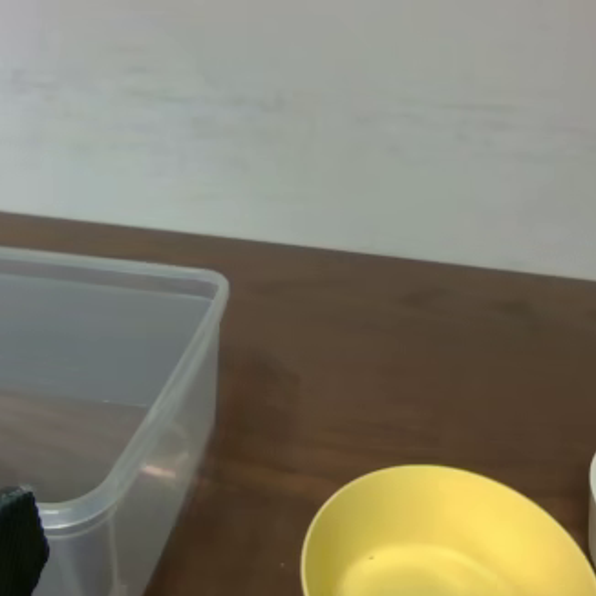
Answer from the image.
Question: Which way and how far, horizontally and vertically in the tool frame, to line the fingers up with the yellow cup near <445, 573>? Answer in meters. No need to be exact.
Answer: Go 0.06 m right and 0.16 m down.

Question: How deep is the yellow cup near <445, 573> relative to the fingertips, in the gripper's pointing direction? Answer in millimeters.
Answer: Roughly 140 mm.

